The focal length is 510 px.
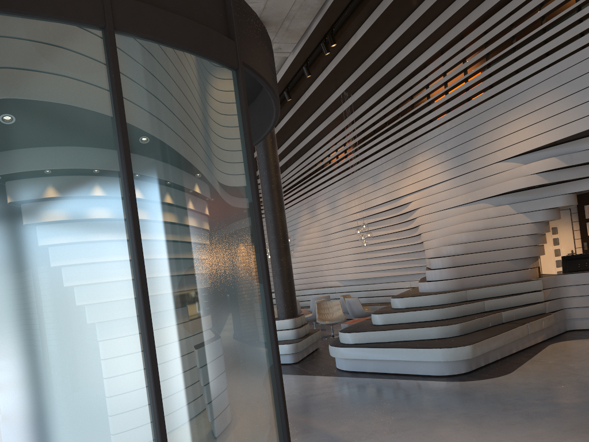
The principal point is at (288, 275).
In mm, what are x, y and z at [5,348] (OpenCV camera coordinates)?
(-830, 213, 1486)

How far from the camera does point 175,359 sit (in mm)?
1769

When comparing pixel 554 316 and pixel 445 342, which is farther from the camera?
pixel 554 316

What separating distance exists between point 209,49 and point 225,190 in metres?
0.55

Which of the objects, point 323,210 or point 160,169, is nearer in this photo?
point 160,169

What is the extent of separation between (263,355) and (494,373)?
4811mm

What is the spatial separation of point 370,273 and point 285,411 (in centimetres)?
1194

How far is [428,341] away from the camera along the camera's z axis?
6.67 m

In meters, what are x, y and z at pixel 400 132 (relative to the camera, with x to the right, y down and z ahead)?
(2.44, -3.14, 11.09)

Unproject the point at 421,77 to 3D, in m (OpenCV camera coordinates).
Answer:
(2.68, -3.97, 10.19)

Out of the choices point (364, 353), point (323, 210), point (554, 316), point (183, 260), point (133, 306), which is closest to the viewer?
point (133, 306)

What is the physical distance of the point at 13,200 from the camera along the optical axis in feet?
4.96

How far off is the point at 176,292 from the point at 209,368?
310 millimetres

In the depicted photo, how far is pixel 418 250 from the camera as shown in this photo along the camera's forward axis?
11981 mm

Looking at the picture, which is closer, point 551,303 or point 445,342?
point 445,342

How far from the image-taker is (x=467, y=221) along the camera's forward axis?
8985 mm

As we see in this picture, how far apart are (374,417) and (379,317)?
9.02 feet

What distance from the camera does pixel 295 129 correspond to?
15.3 meters

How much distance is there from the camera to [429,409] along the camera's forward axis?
4965 millimetres

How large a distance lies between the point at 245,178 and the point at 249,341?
682 mm

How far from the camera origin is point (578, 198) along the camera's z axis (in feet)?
34.0

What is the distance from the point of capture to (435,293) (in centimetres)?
773

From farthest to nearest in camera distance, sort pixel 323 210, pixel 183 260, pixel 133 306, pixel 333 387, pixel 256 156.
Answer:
pixel 256 156, pixel 323 210, pixel 333 387, pixel 183 260, pixel 133 306
